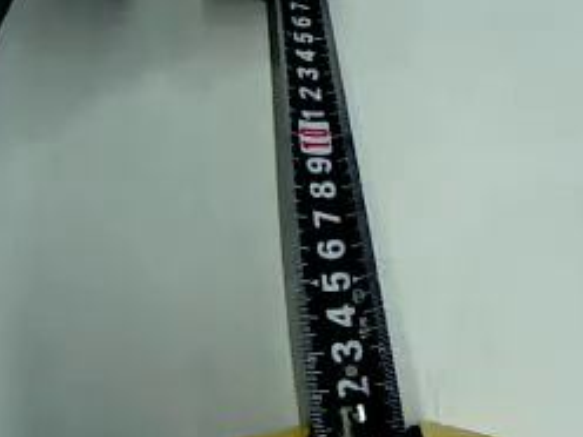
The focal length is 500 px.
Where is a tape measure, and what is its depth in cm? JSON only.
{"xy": [353, 402], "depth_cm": 11.7}
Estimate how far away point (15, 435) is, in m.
0.12
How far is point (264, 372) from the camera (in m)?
0.14
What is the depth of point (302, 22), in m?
0.18
